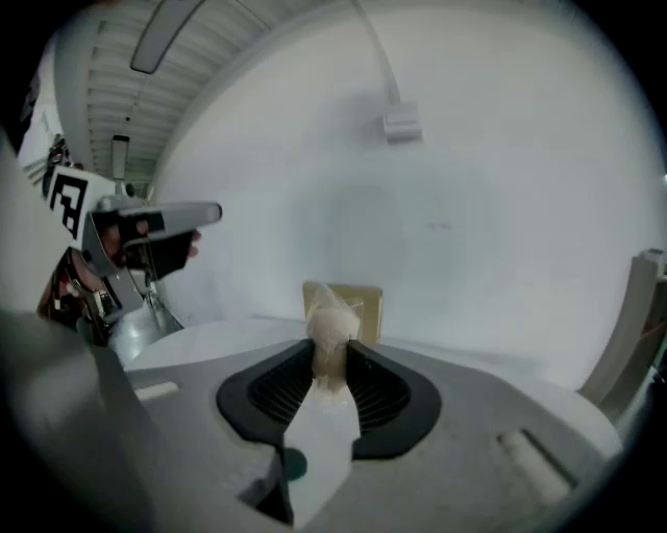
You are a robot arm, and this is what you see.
Query: farther from camera: the spot at (416, 321) than the spot at (262, 180)?
Result: No
Query: Along the viewing direction, how far away is the spot at (362, 300)? Roughly is fine. Tell me briefly.
Result: Roughly 16 inches.
Query: For the spot at (235, 160) and the spot at (322, 196), how much farther from the camera is the first? Roughly is fine. Tell me briefly.
Result: 5 inches more distance.
Query: Work out how far the spot at (266, 322) is from the camera's viewpoint. Roughly is fine. Tell me briefly.
Result: About 22 inches from the camera.
Query: How far into the scene is the spot at (254, 174), counting from the camera? Roughly is fine. Tell me briefly.
Result: Roughly 21 inches.
